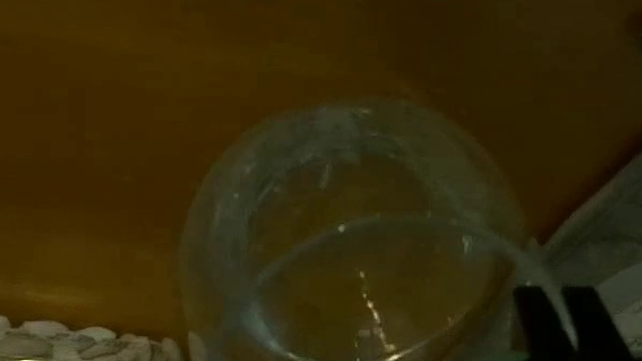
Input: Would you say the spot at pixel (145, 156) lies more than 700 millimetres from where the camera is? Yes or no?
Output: No.
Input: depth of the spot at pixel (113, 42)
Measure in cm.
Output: About 28.7 centimetres.
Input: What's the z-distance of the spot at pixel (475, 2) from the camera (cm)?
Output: About 28.1 centimetres.
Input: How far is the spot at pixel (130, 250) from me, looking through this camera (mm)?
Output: About 316 millimetres.
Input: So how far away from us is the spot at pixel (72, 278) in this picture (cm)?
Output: About 32.1 centimetres.
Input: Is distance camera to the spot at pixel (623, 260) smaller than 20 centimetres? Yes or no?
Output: No.
